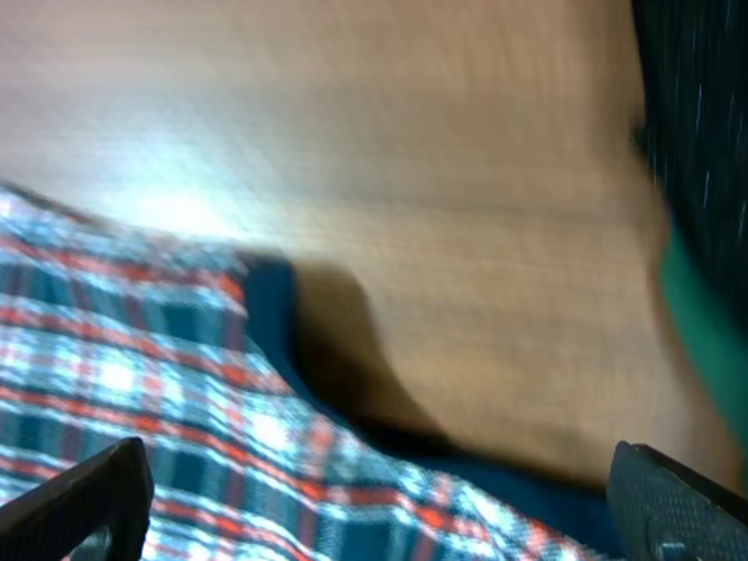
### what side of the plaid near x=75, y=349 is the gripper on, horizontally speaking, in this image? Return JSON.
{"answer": "right"}

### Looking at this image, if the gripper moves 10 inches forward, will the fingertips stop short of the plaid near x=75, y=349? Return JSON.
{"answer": false}

